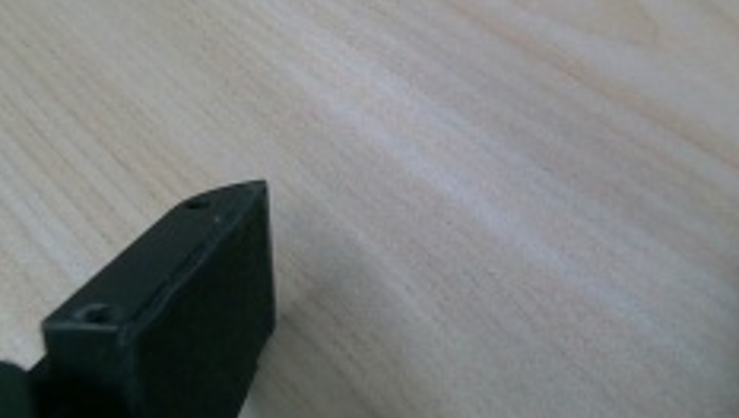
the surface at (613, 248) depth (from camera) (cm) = 10.6
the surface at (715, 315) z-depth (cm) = 9.9
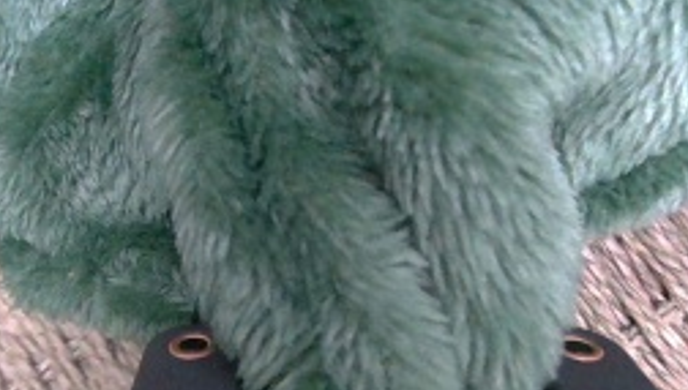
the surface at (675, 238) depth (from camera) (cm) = 16.3
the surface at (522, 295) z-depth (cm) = 7.1
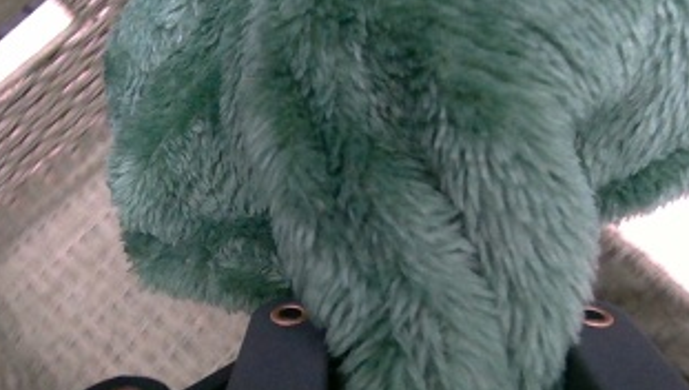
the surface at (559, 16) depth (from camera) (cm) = 7.0
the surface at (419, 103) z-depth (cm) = 7.2
